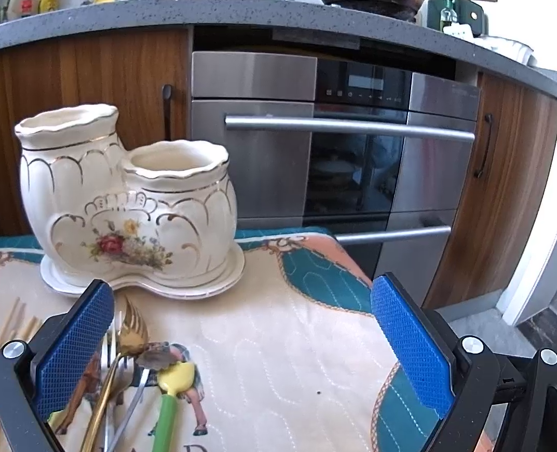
### Estimate, in the real 3D scene, the distance from the spot at <17, 72> to the spot at <172, 64>. Report lengths in meters. Digits only.
0.279

### Need depth of the spot at <93, 135> from the camera. Report lengths in meters. Digits only.
0.180

### The spot at <17, 72> — depth (meters)? Digits only.
0.350

### Distance between the spot at <509, 87> and the spot at <321, 435> please
Report lengths in meters. Digits only.
0.792

### Measure the straight-line distance from the spot at <399, 305> to the spot at <93, 135>. Report lengths in meters. Digits only.
0.201

### What depth does the camera see the spot at <206, 392> at (meters)? Digits only.
0.181

### Tell which is farther away: the spot at <172, 64> or the spot at <399, 305>.
spot at <172, 64>

### Camera-to-spot at <509, 87> range (meters)? Digits only.
0.560

